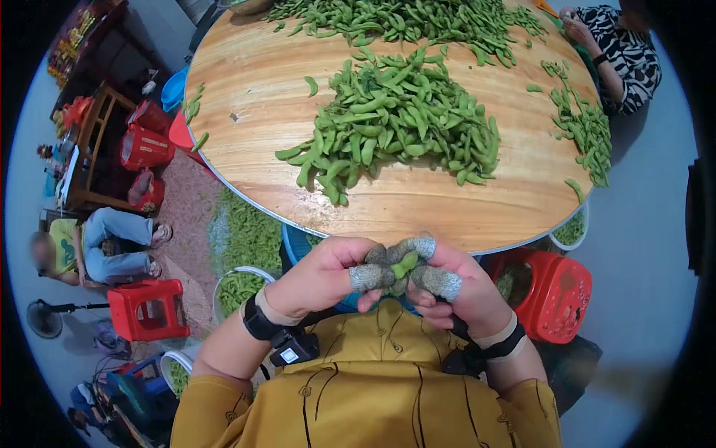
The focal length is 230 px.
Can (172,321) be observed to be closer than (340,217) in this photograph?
No

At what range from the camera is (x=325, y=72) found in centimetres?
33.1

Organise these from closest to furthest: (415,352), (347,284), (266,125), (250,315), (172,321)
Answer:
(347,284)
(250,315)
(415,352)
(266,125)
(172,321)

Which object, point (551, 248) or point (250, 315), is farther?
point (551, 248)

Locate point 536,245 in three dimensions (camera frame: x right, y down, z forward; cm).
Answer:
(104.1, 16.2, 101.1)

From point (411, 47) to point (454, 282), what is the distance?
15.81 inches

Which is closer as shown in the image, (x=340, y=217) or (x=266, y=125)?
(x=340, y=217)

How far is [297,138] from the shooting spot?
1.035ft

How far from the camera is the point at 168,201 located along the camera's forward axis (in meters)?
1.216

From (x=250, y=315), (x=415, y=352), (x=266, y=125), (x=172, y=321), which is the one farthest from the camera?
(x=172, y=321)

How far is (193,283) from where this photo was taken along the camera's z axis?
1121 millimetres

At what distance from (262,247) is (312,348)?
93.4cm

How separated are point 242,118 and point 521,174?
466 millimetres

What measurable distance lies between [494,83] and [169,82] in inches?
78.20

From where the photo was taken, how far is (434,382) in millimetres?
188

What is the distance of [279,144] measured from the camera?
0.320 meters

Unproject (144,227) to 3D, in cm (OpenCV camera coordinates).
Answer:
(-141.9, 6.8, 105.2)

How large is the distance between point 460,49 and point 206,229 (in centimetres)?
142.4

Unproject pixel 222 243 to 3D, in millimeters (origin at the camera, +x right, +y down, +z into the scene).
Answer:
(-738, 145, 1121)

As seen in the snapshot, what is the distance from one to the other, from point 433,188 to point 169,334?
5.319 ft

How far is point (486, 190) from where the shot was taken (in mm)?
283

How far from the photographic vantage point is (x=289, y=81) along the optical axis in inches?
13.24

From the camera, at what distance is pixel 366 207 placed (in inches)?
11.62
